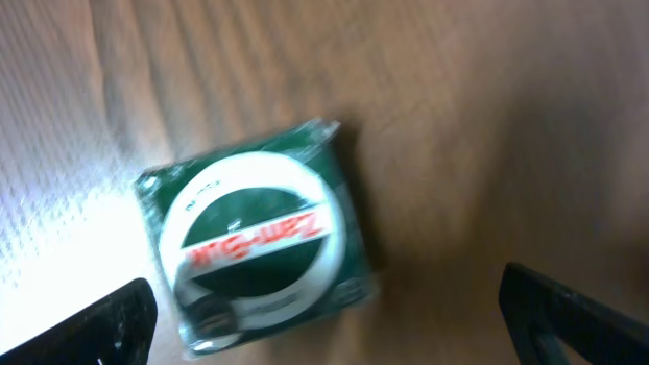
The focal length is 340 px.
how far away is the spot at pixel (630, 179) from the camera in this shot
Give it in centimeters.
14.4
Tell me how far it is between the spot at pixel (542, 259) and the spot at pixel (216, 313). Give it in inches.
5.1
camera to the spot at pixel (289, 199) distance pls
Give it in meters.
0.110
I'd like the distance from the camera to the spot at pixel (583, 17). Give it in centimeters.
14.3
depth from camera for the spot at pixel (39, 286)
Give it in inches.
5.0
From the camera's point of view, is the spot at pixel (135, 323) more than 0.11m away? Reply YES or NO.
NO
